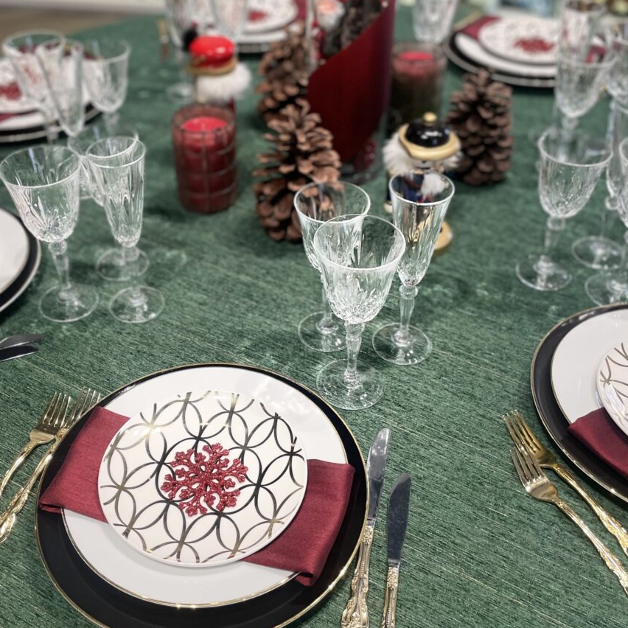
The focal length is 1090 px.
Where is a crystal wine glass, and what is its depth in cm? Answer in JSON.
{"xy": [356, 298], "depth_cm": 118.5}
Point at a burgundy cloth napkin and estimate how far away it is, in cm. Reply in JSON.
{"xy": [279, 552], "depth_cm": 105.3}
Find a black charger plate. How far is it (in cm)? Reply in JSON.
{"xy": [199, 618], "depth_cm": 101.9}
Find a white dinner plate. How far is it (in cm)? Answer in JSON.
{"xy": [210, 577], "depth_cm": 104.3}
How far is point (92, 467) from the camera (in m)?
1.14
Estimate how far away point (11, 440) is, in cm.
121.3
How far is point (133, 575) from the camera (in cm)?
104.5
